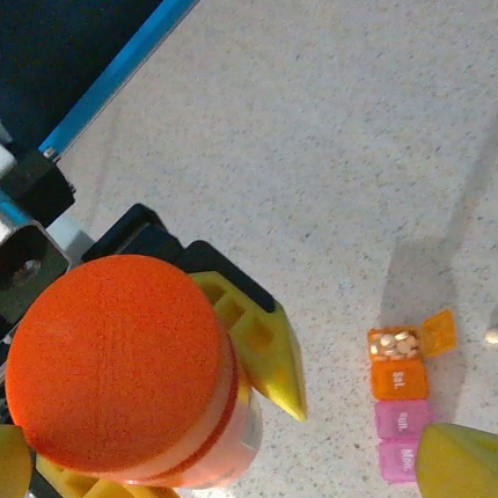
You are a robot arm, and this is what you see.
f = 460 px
Operator: If the wrist camera rolled 180 degrees about its lens axis, on which side of the pill near [495, 335] would the orange lid near [118, 378] appear, right or left?
Robot: right
Operator: In standard image pixel coordinates, would the check x(the orange lid near [118, 378]) > x(the pill near [495, 335]) pass?
Robot: no
Operator: Comparing closeness to the camera, which of these claims is accurate: the orange lid near [118, 378] is nearer or the pill near [495, 335] is nearer?
Robot: the orange lid is nearer
